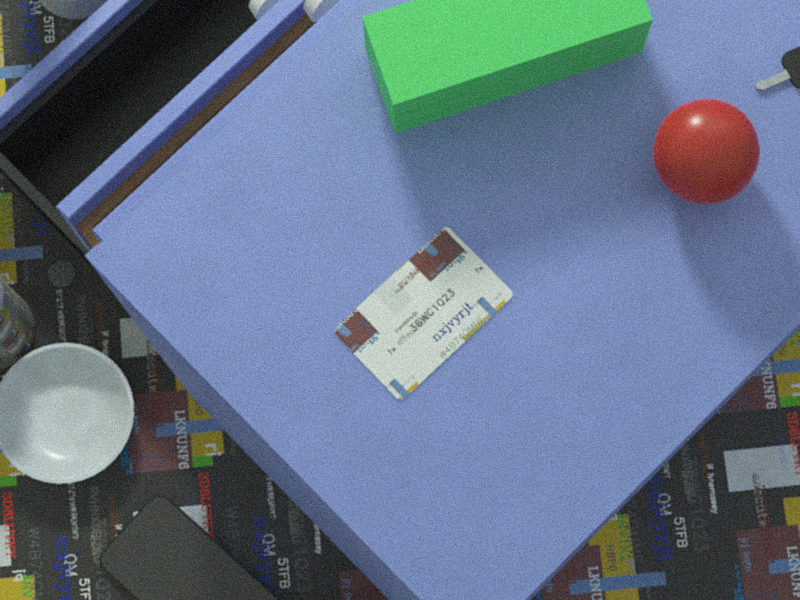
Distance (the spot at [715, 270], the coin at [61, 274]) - 658 mm
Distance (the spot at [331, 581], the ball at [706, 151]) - 598 mm
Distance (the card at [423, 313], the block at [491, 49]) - 147 mm
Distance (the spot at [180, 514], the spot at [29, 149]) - 313 mm
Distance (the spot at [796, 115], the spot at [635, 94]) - 90 mm
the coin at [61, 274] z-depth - 1512 mm
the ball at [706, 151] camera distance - 984 mm
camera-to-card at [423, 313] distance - 1024 mm
